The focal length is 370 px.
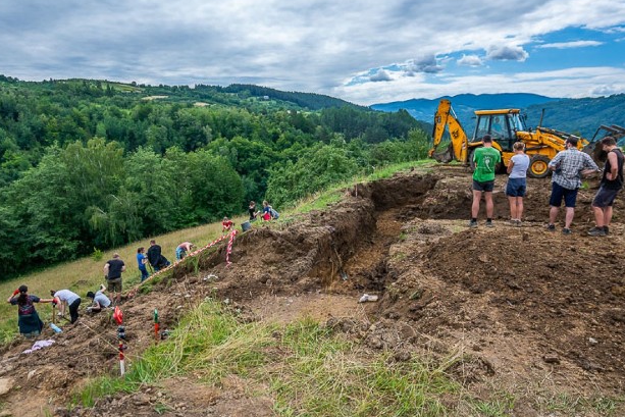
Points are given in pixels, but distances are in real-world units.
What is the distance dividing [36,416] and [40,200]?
36.2 m

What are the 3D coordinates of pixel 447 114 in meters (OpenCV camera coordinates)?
(5.44, -3.83, 15.26)

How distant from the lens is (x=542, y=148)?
12.6 m

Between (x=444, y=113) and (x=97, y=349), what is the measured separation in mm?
14643

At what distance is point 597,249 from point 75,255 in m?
37.2

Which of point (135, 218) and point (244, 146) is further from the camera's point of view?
point (244, 146)

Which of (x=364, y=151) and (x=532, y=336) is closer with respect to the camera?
(x=532, y=336)

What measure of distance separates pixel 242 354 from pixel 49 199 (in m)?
36.7

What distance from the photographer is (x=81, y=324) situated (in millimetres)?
5514

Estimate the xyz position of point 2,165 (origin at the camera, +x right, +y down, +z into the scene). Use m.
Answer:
(-48.05, -6.65, 54.82)

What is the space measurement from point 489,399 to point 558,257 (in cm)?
297

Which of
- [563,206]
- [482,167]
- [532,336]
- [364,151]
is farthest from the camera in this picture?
[364,151]

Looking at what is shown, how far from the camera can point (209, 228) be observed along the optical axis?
26.6 meters

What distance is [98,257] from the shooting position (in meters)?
25.1

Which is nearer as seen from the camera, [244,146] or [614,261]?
[614,261]

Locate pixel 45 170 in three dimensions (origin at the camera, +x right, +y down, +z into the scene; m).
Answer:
(-25.26, -3.58, 33.62)

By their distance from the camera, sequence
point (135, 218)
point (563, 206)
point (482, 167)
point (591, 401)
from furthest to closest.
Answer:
point (135, 218) → point (563, 206) → point (482, 167) → point (591, 401)

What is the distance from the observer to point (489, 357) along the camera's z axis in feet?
11.9

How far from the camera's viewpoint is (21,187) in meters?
33.7

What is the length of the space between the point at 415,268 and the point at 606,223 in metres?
3.22

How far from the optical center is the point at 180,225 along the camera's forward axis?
40.7 meters

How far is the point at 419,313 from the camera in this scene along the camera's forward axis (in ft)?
14.9

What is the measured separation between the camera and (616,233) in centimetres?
613
